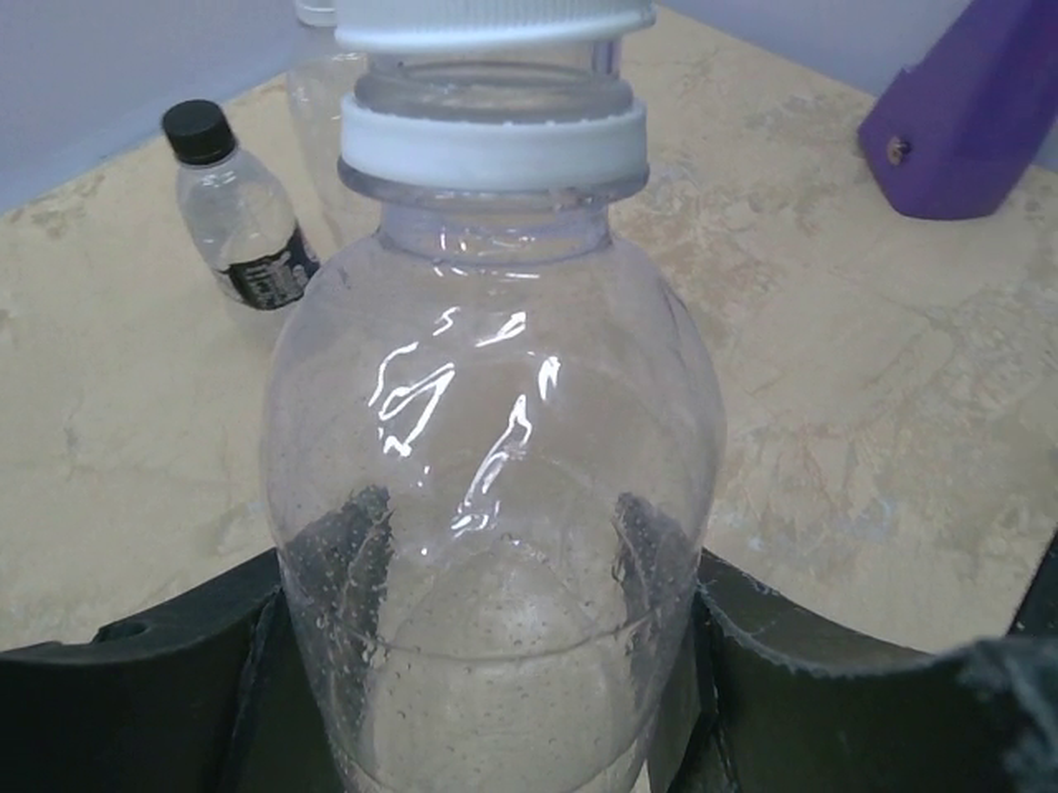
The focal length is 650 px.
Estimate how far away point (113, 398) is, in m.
0.402
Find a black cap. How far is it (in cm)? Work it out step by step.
Pixel: (195, 128)
Edges: (184, 103), (213, 162)
Size in the image = √((213 − 184)² + (162 − 103)²) = 66 px
Physical size ≈ 3.0 cm
Distance from the camera = focal length × physical size ÷ size in the image = 650 × 3.0 ÷ 66 = 29.5 cm
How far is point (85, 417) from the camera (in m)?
0.394
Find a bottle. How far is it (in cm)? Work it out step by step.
Pixel: (237, 210)
Edges: (183, 103), (284, 306)
Size in the image = √((284 − 183)² + (306 − 103)²) = 227 px
Physical size ≈ 11.6 cm
Distance from the camera = focal length × physical size ÷ size in the image = 650 × 11.6 ÷ 227 = 33.2 cm
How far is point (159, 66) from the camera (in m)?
0.552
